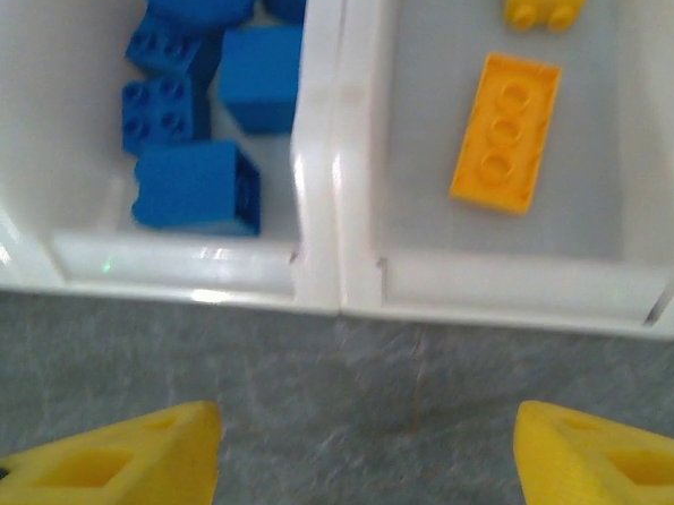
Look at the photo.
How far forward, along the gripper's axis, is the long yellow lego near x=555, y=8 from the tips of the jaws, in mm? approximately 150 millimetres
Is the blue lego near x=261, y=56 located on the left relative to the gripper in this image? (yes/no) yes
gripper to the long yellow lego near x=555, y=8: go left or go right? right
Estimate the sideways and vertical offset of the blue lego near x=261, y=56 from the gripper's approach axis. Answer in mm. left 43 millimetres, then up 68 millimetres
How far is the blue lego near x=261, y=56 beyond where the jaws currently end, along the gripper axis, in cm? approximately 12.5 centimetres
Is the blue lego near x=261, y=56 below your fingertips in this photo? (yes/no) no
